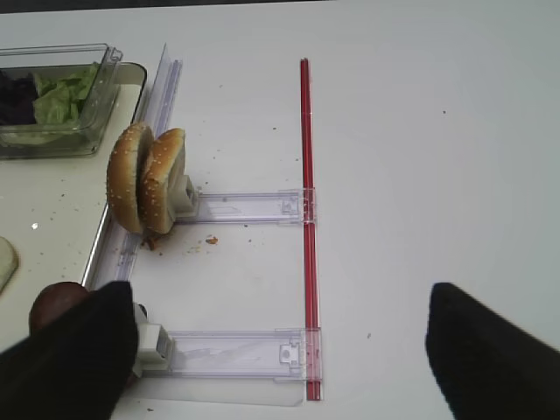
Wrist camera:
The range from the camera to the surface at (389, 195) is four hundred thirteen millimetres.
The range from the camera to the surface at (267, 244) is three hundred eighty-six millimetres.
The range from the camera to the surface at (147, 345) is two hundred ninety-three millimetres.
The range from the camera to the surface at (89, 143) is four hundred sixty millimetres.
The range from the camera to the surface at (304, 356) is three hundred twenty-six millimetres.
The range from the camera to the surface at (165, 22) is six hundred ten millimetres.
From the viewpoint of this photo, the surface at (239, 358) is three hundred twenty-seven millimetres away.
